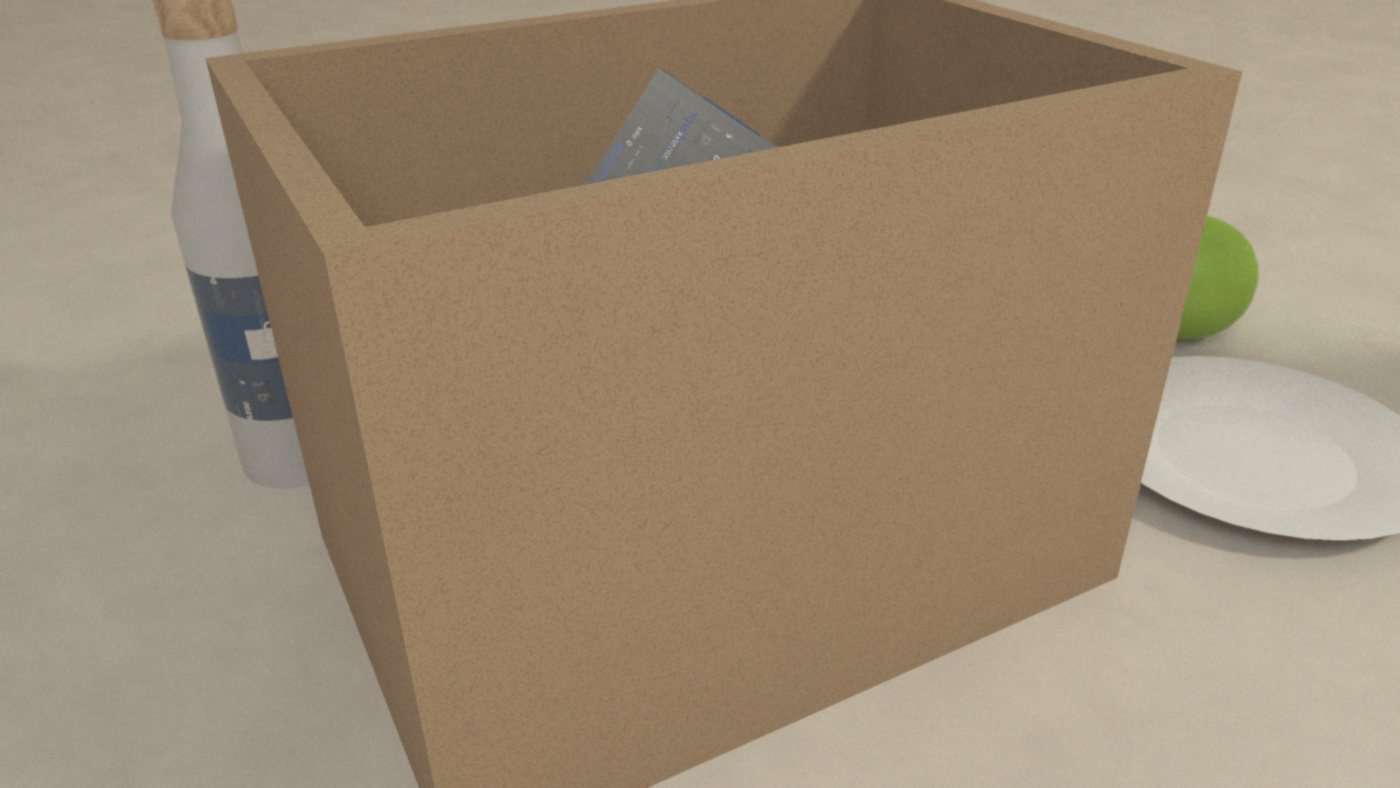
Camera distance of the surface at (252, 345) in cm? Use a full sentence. The surface at (252, 345) has a depth from the camera of 49.6 centimeters.
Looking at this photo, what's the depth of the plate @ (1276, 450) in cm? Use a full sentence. From the lens, the plate @ (1276, 450) is about 55.1 centimeters away.
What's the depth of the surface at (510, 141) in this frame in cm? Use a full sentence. Seen from the camera, the surface at (510, 141) lies at a depth of 44.9 centimeters.
